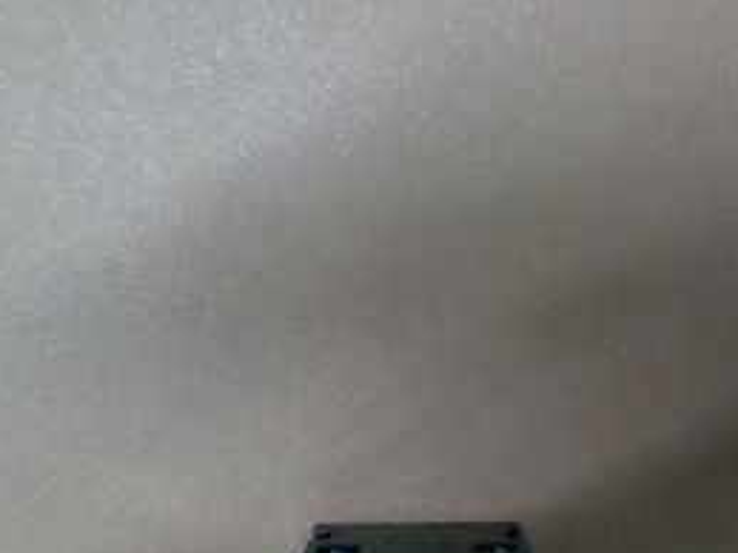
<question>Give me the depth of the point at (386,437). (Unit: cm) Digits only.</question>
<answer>17.4</answer>
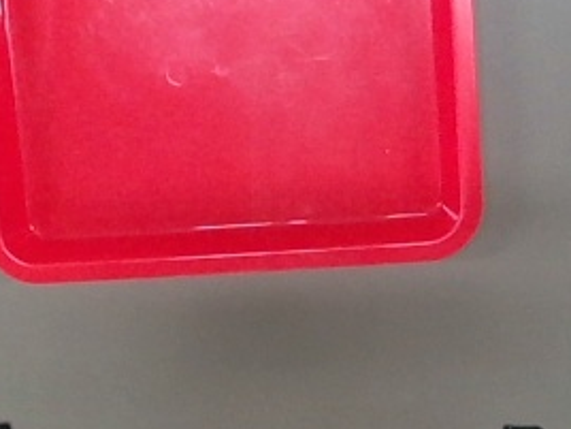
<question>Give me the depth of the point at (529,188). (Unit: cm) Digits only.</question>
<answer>55.6</answer>
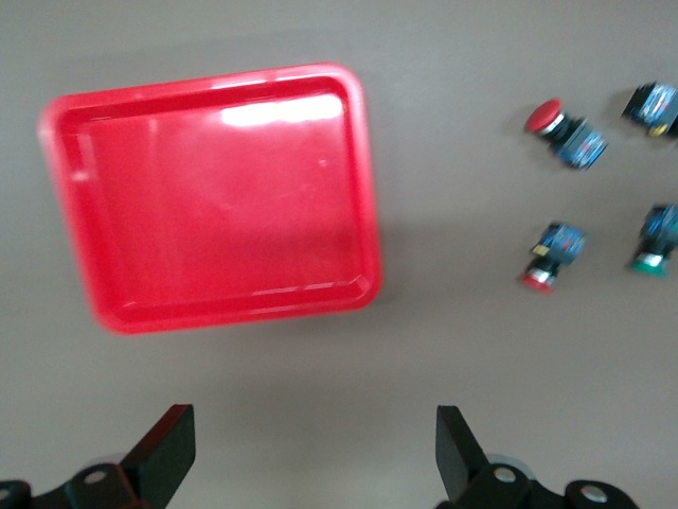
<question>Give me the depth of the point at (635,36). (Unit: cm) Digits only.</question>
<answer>43.2</answer>
